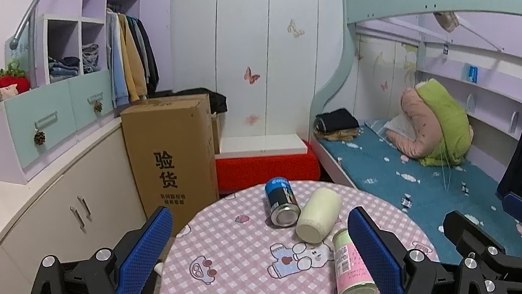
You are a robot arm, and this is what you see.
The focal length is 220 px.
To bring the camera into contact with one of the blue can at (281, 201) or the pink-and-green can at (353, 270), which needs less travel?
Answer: the pink-and-green can
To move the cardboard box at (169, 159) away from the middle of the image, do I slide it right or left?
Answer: left
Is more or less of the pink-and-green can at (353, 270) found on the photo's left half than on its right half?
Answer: less
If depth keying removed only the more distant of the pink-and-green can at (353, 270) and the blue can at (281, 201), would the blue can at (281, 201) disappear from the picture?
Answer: yes
